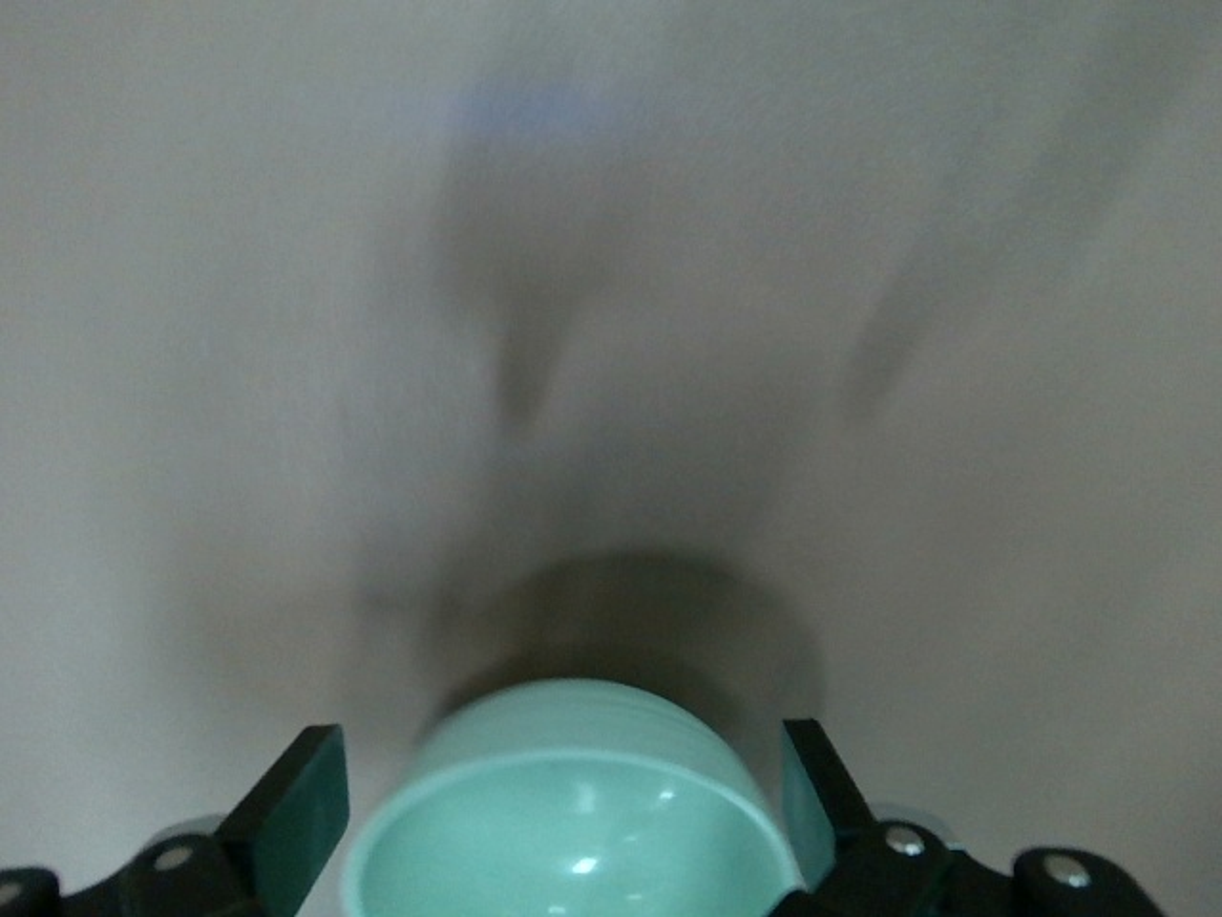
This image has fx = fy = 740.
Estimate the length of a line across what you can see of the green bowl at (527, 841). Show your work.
Actual size ≈ 9.3 cm
Edge pixels: (390, 798), (762, 798)
Size in the image = 762 − 390 = 372 px
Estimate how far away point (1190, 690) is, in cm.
25.3
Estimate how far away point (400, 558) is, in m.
0.221
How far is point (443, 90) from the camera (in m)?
0.166
